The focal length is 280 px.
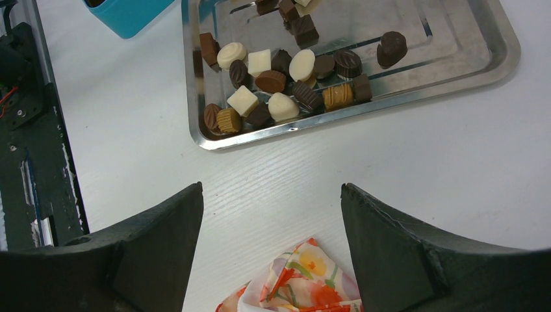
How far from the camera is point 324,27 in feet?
1.097

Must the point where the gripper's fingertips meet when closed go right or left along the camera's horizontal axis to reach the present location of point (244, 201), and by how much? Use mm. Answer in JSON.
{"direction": "left", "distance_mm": 31}

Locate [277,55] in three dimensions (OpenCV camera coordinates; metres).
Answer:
(0.003, -0.115, 0.318)

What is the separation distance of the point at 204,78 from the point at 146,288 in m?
0.315

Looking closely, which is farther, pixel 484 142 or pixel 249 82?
pixel 249 82

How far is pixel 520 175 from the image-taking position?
246 mm

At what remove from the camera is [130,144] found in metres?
0.367

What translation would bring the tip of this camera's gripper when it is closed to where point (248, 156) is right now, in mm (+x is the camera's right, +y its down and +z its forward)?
(-27, -18, 169)

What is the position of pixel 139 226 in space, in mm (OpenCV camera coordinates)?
(-42, 22, 88)

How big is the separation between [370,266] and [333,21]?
30.8 cm

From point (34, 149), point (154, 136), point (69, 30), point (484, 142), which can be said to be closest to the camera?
point (484, 142)

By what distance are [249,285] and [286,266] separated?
0.137 ft

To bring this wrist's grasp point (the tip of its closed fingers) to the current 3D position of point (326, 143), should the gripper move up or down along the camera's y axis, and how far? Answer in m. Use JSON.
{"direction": "up", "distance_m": 0.031}

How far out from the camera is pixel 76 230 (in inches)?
13.93

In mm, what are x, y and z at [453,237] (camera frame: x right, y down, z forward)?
(51, 23, 80)

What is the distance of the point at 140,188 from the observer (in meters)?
0.346

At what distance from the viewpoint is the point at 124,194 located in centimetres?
35.0

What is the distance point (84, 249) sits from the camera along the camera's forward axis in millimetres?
64

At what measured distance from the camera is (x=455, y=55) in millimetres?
286

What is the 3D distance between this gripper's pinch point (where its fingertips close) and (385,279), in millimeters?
74

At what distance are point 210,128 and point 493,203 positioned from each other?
288mm

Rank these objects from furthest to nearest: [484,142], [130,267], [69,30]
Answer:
1. [69,30]
2. [484,142]
3. [130,267]

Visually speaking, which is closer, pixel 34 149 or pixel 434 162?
pixel 434 162

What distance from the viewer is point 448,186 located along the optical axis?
25.9cm

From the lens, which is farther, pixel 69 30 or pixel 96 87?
pixel 69 30

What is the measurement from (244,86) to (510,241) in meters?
0.291
